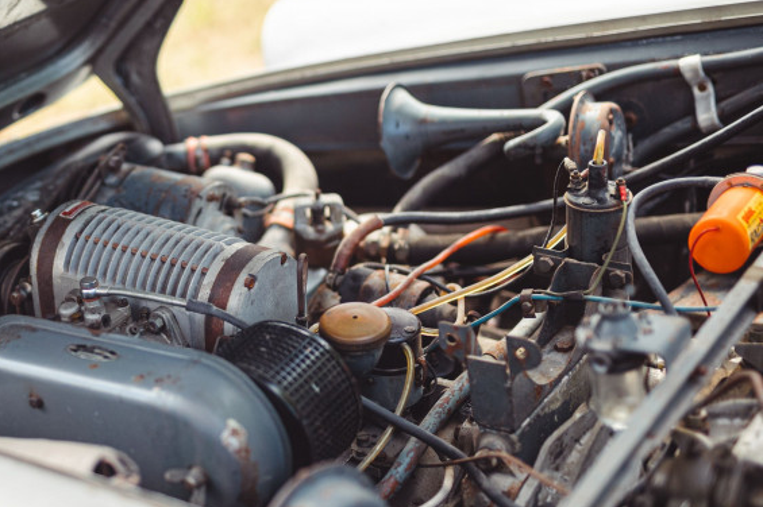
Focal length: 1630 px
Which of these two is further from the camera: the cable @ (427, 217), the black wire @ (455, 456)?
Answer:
The cable
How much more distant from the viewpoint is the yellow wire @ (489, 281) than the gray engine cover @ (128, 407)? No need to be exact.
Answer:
0.2 meters
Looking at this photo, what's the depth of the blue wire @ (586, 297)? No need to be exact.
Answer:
1.4 meters
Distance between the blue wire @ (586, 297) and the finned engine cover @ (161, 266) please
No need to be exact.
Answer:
0.4 meters
